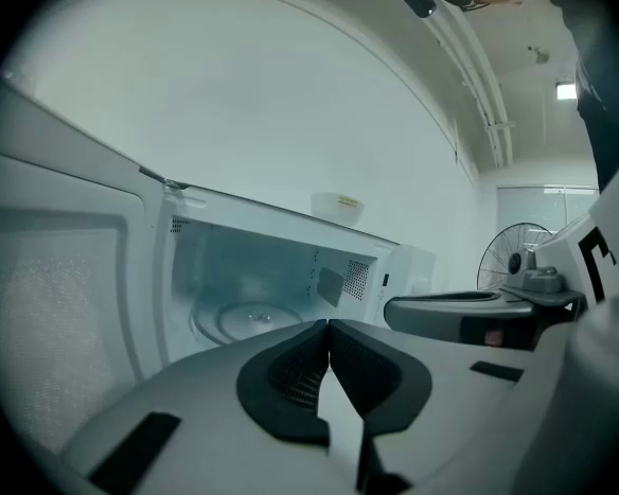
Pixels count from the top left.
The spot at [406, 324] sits 4.4 in from the camera.
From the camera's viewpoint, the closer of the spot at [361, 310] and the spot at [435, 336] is the spot at [435, 336].
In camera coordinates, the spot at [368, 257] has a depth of 10.3 in.
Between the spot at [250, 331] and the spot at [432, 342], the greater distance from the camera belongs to the spot at [250, 331].
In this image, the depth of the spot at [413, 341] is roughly 2.6 in.
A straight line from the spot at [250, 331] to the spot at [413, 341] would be 11.1 in long.
